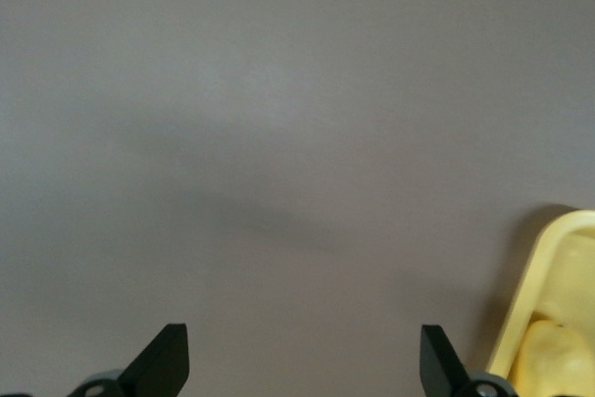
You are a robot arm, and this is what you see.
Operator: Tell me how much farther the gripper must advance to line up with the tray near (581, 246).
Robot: 15.6 centimetres more.
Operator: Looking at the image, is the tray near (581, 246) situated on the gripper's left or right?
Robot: I'd say right.
